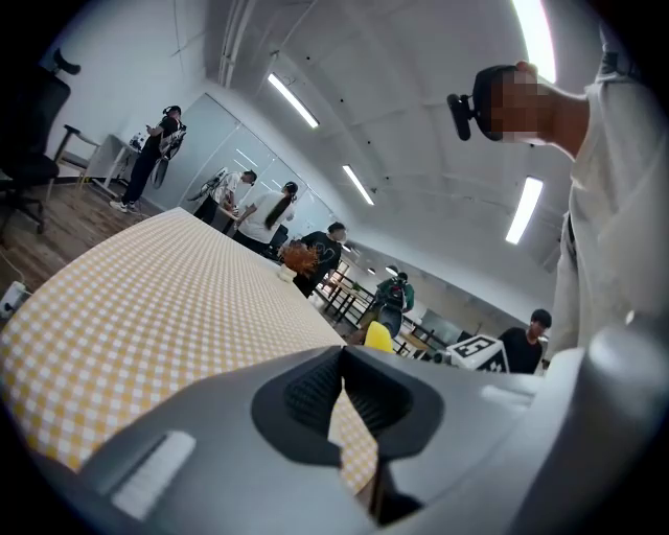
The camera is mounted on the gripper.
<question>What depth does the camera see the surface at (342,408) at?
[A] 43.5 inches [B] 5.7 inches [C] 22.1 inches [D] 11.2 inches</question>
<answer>[D] 11.2 inches</answer>
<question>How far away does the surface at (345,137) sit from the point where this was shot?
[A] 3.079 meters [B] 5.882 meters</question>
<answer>[A] 3.079 meters</answer>
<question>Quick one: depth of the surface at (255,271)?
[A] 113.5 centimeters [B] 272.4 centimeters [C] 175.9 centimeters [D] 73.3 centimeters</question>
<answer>[D] 73.3 centimeters</answer>
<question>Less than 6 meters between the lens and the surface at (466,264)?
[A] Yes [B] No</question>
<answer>[A] Yes</answer>
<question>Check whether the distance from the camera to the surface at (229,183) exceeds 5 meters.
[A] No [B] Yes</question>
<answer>[A] No</answer>
